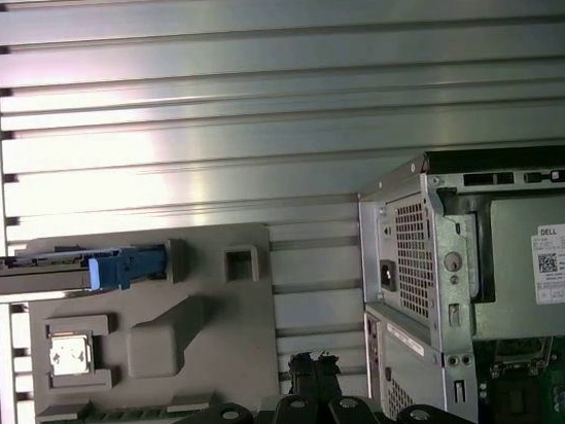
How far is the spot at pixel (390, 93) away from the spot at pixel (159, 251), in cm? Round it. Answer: 25cm
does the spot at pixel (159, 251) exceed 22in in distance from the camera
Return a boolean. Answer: False
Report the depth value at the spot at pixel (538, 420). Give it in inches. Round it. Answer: 14in
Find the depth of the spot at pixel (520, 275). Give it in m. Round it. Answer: 0.22m
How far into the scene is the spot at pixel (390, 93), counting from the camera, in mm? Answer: 382mm
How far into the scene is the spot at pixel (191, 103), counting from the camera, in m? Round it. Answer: 0.38m
